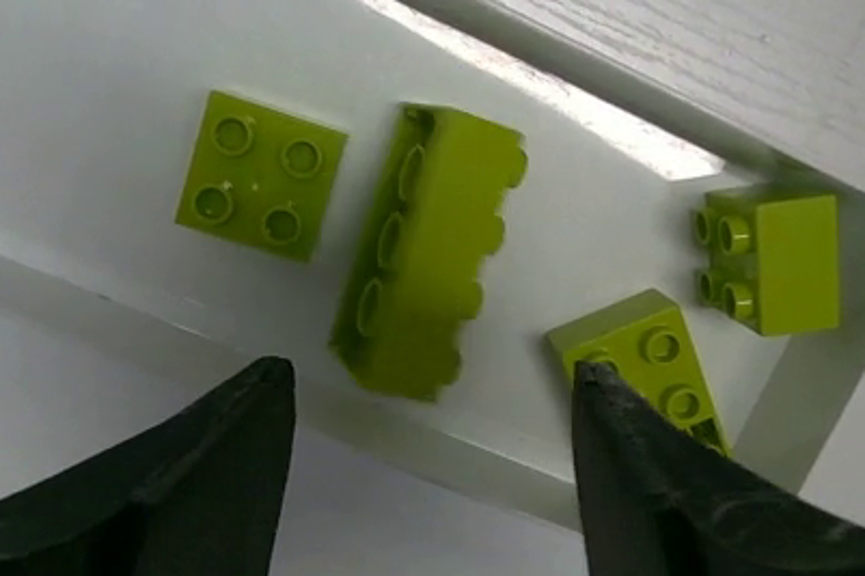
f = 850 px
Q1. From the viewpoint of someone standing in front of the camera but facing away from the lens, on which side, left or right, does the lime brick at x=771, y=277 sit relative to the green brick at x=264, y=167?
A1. right

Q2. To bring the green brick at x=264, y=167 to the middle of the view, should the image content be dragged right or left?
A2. right

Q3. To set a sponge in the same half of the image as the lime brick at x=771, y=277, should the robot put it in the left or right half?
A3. right

